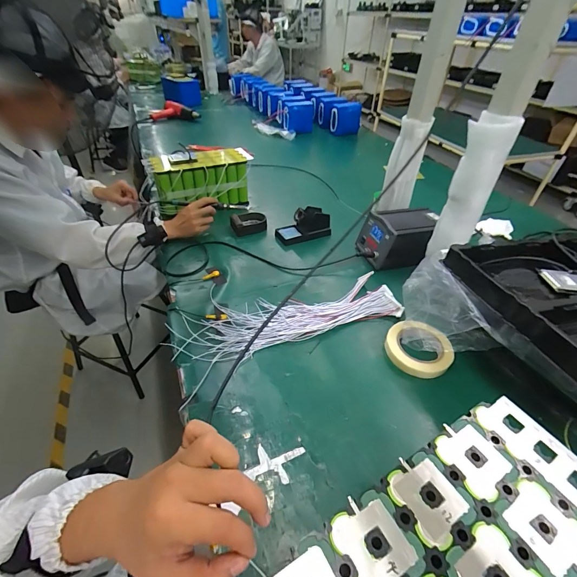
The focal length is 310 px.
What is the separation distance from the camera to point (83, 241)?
74.3 centimetres

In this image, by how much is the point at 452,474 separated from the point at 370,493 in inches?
3.45

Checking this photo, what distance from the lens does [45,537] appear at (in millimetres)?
267

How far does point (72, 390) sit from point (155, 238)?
93.5 centimetres

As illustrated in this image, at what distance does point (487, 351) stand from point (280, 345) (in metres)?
0.36

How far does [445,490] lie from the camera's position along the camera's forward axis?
30.1 cm

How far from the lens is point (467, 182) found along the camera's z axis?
0.60 m

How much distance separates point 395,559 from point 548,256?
0.59m

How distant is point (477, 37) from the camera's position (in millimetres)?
1662

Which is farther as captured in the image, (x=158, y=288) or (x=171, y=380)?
(x=171, y=380)

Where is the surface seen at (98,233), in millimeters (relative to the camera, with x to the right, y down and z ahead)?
(-460, -133, 763)

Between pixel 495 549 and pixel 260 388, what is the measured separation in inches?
13.49

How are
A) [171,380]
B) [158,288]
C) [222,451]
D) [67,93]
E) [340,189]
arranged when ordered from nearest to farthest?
[222,451] → [67,93] → [158,288] → [171,380] → [340,189]

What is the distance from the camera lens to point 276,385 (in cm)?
53.3

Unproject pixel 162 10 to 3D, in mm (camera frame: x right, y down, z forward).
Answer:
(-794, -1746, 1975)

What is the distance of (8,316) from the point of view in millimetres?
947

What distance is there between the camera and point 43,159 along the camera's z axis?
0.79 m

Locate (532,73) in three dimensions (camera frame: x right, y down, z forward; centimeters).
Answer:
(39.2, -34.5, 50.5)

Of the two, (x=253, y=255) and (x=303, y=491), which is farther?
(x=253, y=255)

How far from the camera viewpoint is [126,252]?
79.2cm

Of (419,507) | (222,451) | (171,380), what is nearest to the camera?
(222,451)

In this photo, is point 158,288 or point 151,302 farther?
point 151,302

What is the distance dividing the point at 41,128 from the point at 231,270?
0.65 meters
